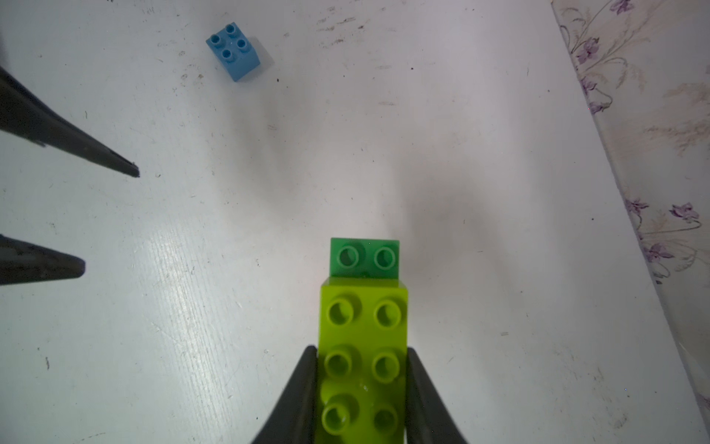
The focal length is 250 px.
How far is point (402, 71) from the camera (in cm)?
25.6
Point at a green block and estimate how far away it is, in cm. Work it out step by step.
Position in the image: (363, 306)
Endpoints: (318, 360), (405, 363)
Apparent size = sqrt((405 - 318)^2 + (363 - 360)^2) = 87 px
Real size ≈ 3.0 cm
Distance from the camera = focal length * real size / apparent size = 250 * 3.0 / 87 = 8.6 cm
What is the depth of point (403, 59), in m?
0.26
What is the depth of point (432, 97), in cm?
25.7
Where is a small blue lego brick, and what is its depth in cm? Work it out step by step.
Position in the image: (230, 45)
Endpoints: (220, 61), (248, 40)
Apparent size = sqrt((248 - 220)^2 + (61 - 40)^2) = 35 px
Real size ≈ 3.0 cm
Distance from the camera = focal length * real size / apparent size = 250 * 3.0 / 35 = 21.4 cm
